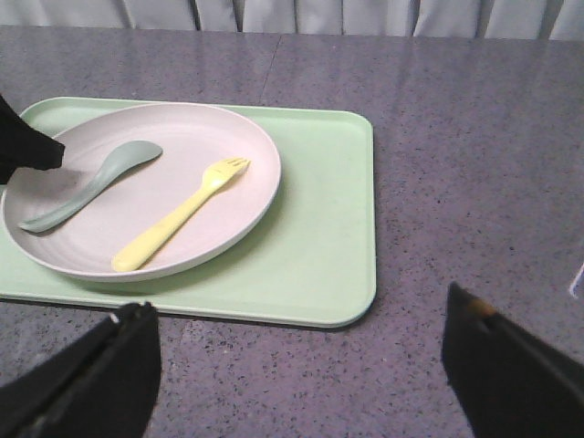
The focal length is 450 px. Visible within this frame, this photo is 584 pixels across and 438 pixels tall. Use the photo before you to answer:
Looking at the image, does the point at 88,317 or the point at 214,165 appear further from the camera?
the point at 214,165

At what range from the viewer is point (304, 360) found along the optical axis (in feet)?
0.928

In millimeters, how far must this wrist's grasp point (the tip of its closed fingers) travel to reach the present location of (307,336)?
186

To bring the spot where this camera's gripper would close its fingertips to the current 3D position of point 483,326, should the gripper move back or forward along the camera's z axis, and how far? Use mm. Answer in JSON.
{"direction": "back", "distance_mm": 23}

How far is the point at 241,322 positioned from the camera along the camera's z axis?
0.303 m

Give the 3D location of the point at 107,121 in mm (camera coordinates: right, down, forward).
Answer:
(-178, -85, 442)

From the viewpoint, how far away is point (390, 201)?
1.279 ft

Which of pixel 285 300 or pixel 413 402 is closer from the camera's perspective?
pixel 413 402

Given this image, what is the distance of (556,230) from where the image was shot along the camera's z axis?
0.361 m

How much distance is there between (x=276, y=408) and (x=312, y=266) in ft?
0.344

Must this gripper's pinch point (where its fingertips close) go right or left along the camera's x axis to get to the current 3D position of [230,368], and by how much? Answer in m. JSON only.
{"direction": "left", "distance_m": 0.039}

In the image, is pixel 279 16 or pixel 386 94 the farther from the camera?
pixel 279 16

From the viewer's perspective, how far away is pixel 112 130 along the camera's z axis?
444 mm

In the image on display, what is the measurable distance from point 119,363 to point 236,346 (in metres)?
0.205

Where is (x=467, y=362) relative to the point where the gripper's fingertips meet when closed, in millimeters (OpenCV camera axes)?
(37, 3, -15)

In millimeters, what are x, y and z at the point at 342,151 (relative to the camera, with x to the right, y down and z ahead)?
(53, -57, 442)

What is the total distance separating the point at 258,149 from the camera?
419mm

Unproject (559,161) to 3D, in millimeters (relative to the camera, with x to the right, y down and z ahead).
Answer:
(254, -44, 426)

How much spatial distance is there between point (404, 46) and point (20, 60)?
0.523 m

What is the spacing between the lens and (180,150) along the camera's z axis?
0.441m

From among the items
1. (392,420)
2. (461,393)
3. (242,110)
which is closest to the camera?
(461,393)

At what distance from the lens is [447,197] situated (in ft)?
1.287

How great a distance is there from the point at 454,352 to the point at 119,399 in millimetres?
76

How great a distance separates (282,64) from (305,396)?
44.3 centimetres

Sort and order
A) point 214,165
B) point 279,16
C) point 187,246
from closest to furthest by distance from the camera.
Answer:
point 187,246, point 214,165, point 279,16

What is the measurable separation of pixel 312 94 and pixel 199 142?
6.30 inches

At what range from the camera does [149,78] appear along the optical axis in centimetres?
56.9
